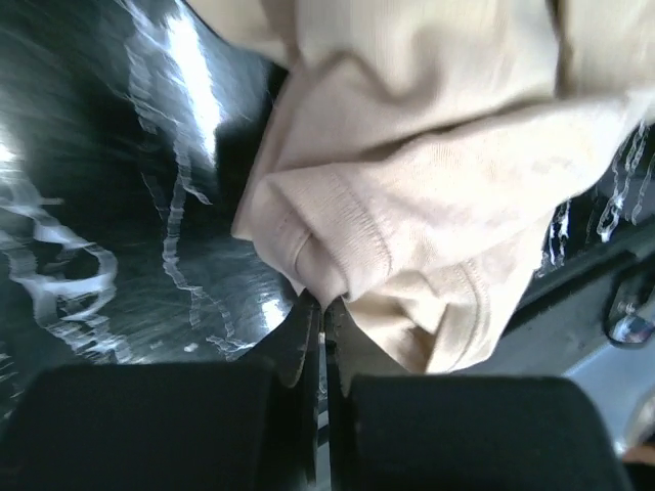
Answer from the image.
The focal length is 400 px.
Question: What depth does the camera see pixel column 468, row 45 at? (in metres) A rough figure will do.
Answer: Roughly 0.12 metres from the viewpoint.

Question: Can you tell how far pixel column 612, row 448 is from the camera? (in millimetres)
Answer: About 32 millimetres.

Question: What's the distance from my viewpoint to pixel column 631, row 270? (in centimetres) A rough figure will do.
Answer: Its depth is about 37 centimetres.

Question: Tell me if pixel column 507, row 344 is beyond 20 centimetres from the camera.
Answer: Yes

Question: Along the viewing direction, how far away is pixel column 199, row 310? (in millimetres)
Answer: The depth is 172 millimetres.

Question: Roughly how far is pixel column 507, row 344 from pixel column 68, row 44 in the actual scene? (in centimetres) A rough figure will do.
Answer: Roughly 33 centimetres.

